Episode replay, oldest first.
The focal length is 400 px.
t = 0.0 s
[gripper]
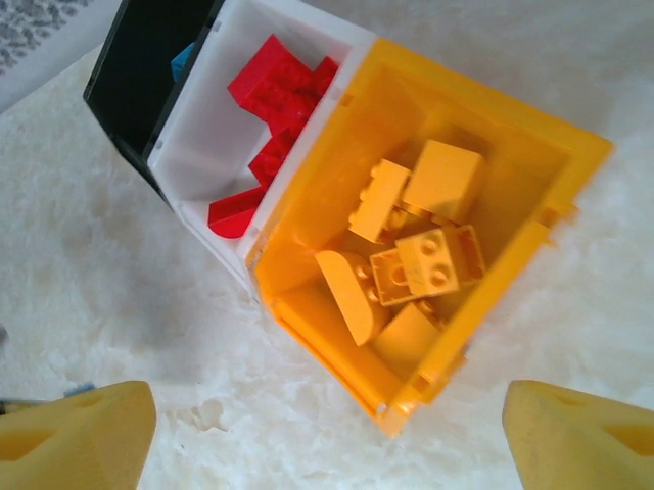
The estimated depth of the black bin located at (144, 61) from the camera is 0.353 m.
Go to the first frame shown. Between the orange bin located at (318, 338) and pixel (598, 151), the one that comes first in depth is pixel (598, 151).
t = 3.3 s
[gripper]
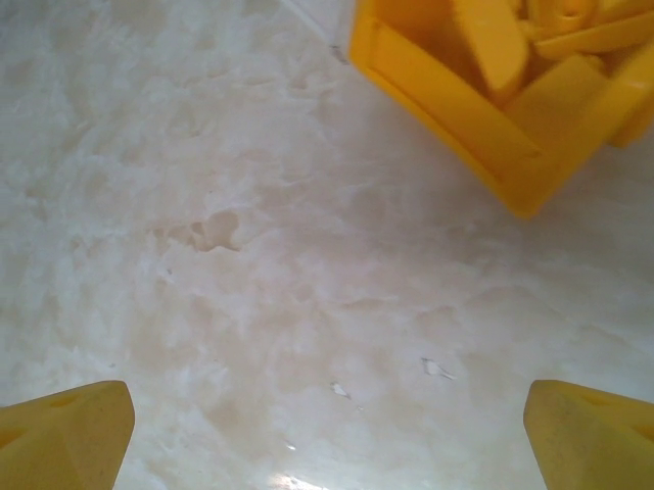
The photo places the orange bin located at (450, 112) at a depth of 0.170 m.
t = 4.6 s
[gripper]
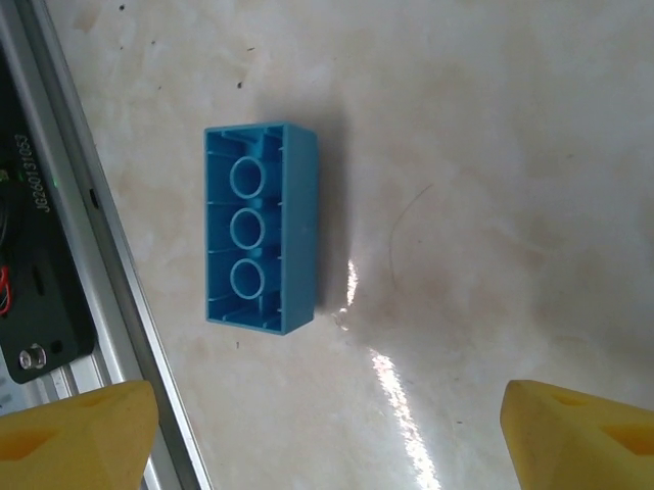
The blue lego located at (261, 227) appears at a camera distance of 0.124 m.
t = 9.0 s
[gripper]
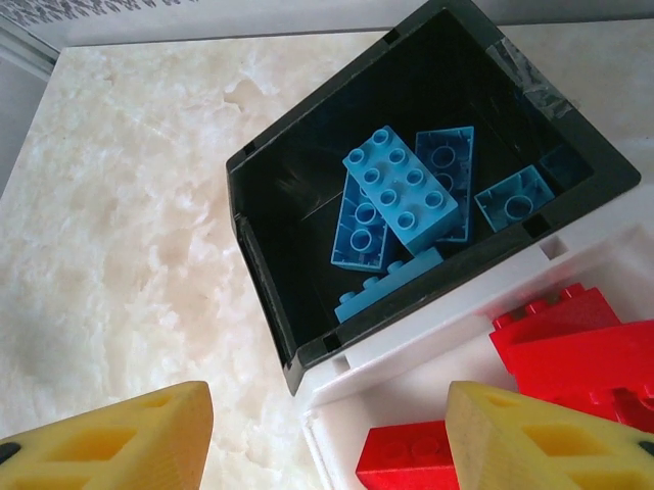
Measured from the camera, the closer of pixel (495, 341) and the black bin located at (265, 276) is pixel (495, 341).
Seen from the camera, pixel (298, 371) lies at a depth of 0.178 m.
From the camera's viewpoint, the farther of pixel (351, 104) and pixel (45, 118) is pixel (45, 118).
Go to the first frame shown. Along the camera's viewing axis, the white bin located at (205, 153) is 0.308 m out.
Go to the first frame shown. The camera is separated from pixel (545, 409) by 0.078 m.
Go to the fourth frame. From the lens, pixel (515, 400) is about 0.079 m away.
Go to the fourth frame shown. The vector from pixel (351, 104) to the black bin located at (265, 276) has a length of 0.105 m.
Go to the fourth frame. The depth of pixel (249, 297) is 0.290 m.
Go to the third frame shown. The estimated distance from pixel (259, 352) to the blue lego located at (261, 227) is 0.059 m.
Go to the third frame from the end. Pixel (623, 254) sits 0.168 m from the camera.
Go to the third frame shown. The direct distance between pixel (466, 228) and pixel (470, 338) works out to 0.034 m.
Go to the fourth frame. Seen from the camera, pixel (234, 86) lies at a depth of 0.351 m.
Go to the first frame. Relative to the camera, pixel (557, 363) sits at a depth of 0.218 m.
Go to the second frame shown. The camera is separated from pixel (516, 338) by 0.181 m.
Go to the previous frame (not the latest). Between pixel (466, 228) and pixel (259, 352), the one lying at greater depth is pixel (259, 352).
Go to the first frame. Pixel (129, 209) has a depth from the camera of 0.430 m.
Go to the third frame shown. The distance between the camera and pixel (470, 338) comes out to 0.122 m.
